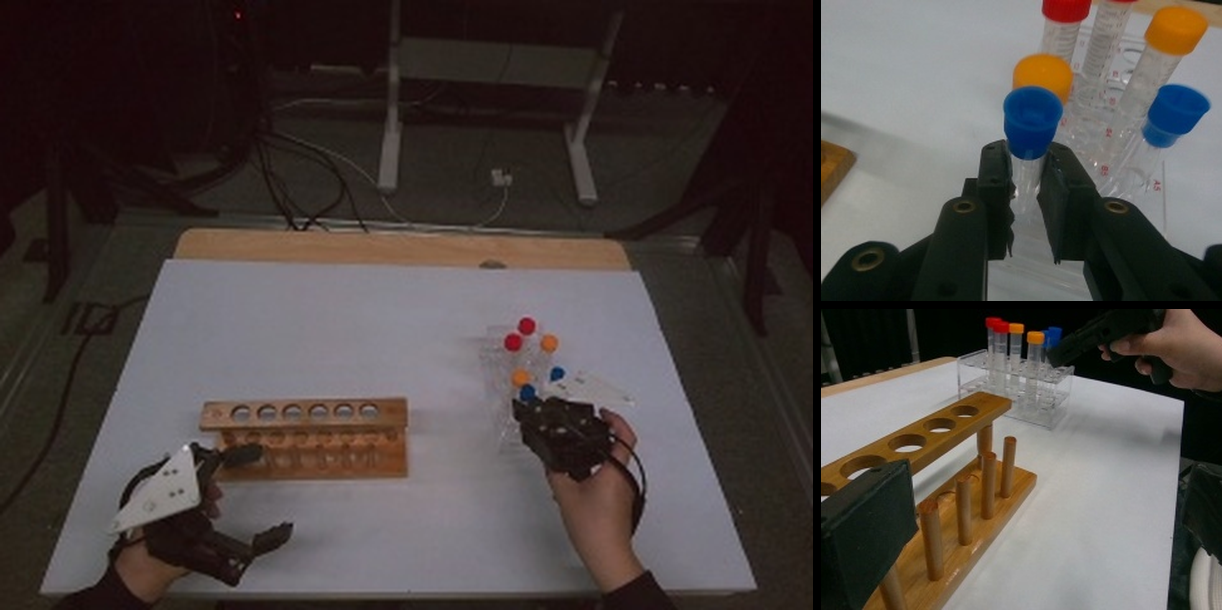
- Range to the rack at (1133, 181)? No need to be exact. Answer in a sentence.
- It's about 12 cm away.
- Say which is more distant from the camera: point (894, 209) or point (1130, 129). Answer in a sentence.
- My answer is point (894, 209).
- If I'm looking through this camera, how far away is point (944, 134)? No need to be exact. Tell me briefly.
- Looks like 23 cm.
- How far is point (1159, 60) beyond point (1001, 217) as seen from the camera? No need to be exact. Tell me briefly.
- Around 5 cm, I think.
